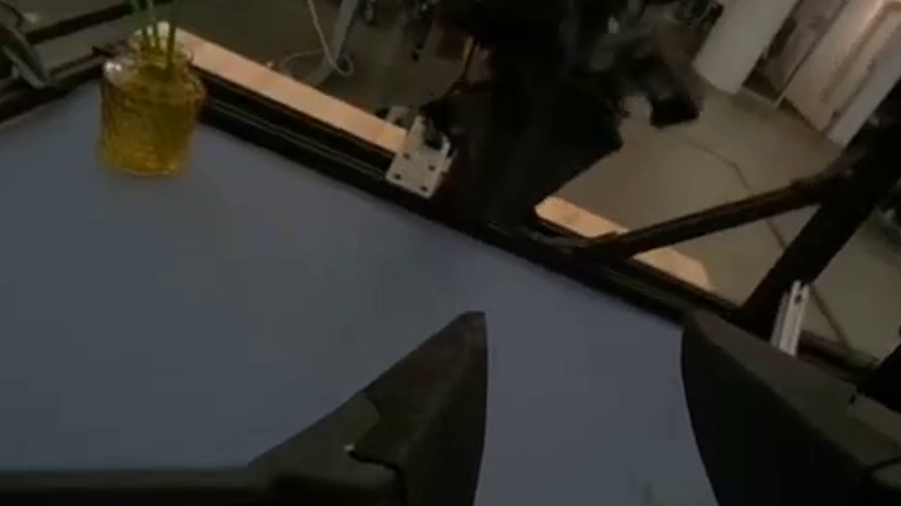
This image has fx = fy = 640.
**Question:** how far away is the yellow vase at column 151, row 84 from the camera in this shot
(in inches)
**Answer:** Roughly 19.0 inches from the viewpoint.

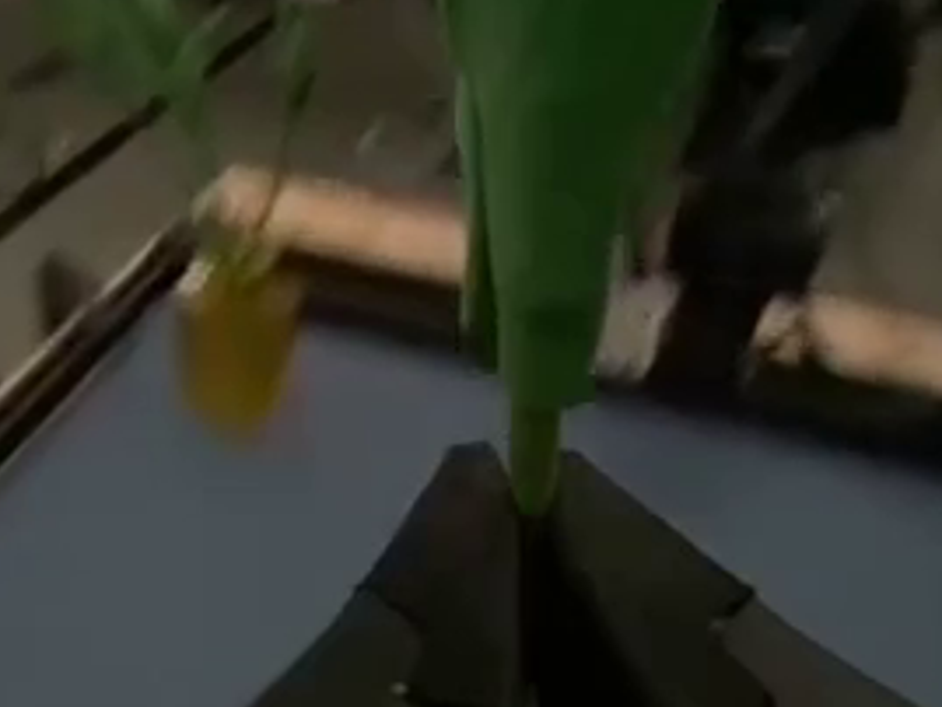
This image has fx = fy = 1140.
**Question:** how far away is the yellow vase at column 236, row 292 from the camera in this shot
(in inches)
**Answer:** Roughly 25.1 inches from the viewpoint.

